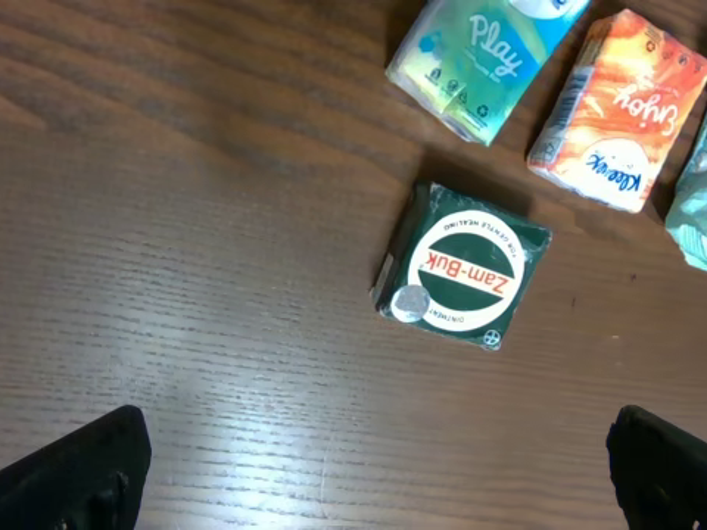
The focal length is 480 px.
1. Of the two upright gridlines in a rule-of-thirds overlay, which one, left or right, is more distant from the green pack seen at (482, 61)?
left
2. Gripper's trailing side when heading for the green pack seen at (482, 61), camera view: left or right?
left
3. Pushing the tin seen at (463, 268) from its left side in the image, would it travel toward the middle or the edge of the photo?
the edge
